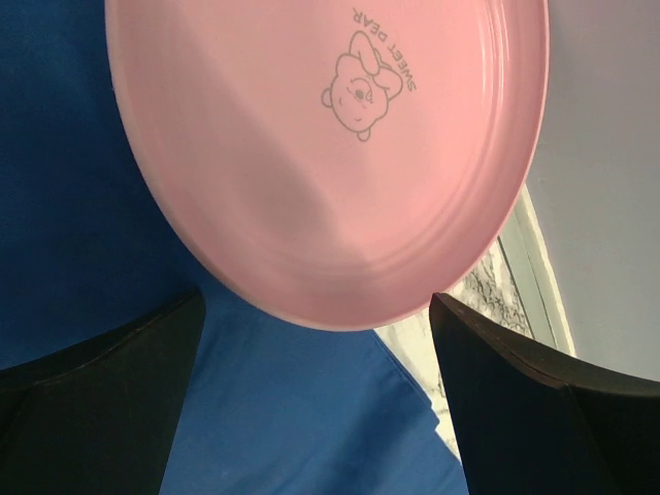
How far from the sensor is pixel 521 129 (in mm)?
219

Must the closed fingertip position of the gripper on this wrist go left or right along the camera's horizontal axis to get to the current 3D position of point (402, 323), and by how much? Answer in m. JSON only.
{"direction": "right", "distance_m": 0.045}

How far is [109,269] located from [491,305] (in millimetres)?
223

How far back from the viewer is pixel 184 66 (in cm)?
13.0

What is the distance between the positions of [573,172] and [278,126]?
7.22 inches

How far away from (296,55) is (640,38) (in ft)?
0.47

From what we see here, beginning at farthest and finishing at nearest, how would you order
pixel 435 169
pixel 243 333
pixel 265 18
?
pixel 435 169, pixel 243 333, pixel 265 18

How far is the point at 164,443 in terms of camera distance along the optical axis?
0.12 m

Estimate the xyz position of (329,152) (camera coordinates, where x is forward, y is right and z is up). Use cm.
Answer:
(16.7, -0.1, 4.2)

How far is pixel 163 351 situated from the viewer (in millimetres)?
116

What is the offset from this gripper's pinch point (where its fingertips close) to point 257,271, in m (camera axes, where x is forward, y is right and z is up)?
(0.007, -0.023, 0.011)

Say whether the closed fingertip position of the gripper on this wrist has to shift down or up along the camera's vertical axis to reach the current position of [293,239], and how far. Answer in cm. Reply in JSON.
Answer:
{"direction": "up", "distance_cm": 2.4}

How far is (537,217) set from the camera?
0.884ft

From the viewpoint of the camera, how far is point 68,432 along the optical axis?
7.5cm

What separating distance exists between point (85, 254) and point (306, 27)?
0.11m

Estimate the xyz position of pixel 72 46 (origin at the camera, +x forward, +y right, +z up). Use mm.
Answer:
(116, -75, 60)

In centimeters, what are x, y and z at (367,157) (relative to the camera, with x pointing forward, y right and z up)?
(17.8, 1.5, 4.2)

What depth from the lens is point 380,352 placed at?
0.698ft

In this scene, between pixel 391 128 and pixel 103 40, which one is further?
pixel 391 128

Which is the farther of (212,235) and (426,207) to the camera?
(426,207)

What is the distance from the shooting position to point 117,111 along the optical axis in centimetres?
12.5

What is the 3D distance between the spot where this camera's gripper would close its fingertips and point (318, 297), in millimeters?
22

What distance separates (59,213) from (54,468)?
0.260 ft

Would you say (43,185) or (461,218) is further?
(461,218)

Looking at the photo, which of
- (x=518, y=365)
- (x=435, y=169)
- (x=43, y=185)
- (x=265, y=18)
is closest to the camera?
(x=518, y=365)

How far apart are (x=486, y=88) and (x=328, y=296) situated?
0.460ft

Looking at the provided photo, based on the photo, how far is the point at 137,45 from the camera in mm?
117
